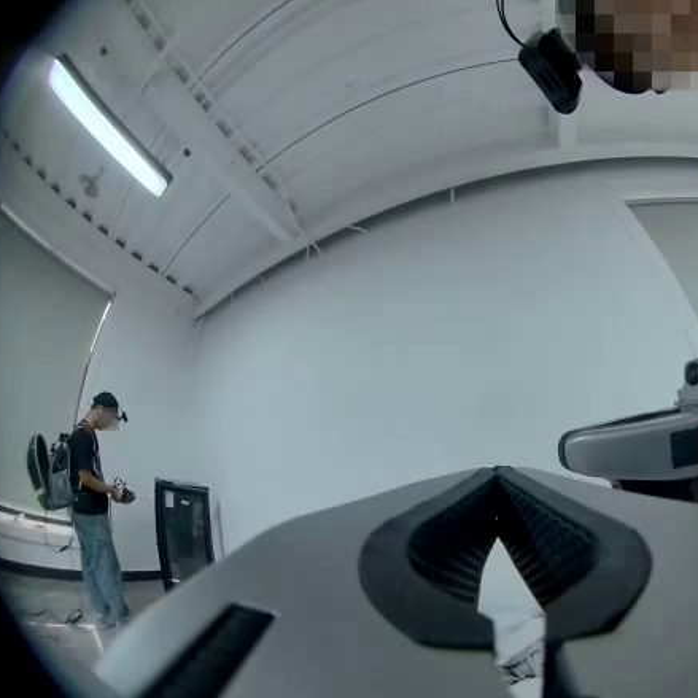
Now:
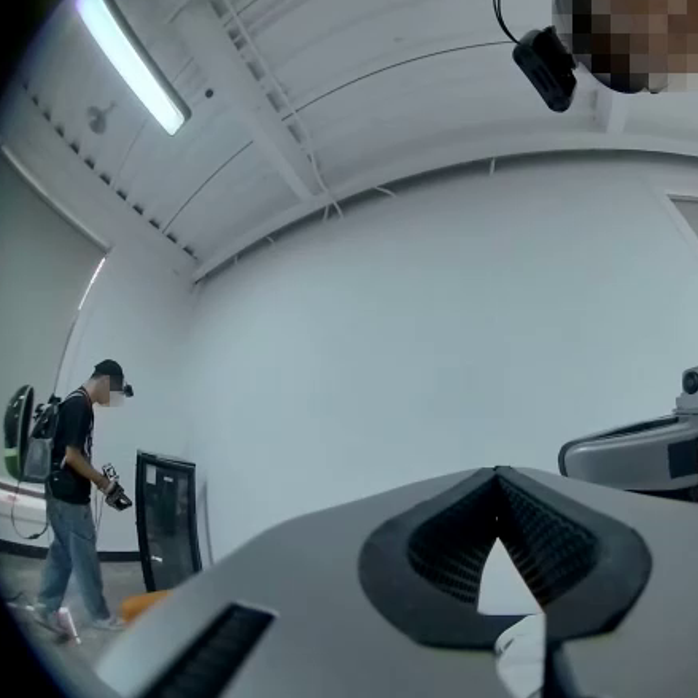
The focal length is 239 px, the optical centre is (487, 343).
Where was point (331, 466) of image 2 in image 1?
[322, 484]
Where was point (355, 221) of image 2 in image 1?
[333, 259]
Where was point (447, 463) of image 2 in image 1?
[412, 480]
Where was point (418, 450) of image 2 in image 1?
[389, 469]
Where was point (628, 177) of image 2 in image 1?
[586, 189]
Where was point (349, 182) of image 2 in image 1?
[324, 223]
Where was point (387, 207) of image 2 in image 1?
[362, 242]
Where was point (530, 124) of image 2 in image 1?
[486, 149]
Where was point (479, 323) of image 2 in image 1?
[436, 354]
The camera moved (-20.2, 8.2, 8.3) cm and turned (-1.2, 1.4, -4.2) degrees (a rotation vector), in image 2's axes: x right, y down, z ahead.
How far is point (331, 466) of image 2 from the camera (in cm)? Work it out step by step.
Same point in image 1: (322, 484)
Lens distortion: too large to triangulate
Depth by eye ≈ 74.9 cm
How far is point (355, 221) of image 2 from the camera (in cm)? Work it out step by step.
Same point in image 1: (333, 259)
Lens distortion: too large to triangulate
Depth by eye ≈ 127.1 cm
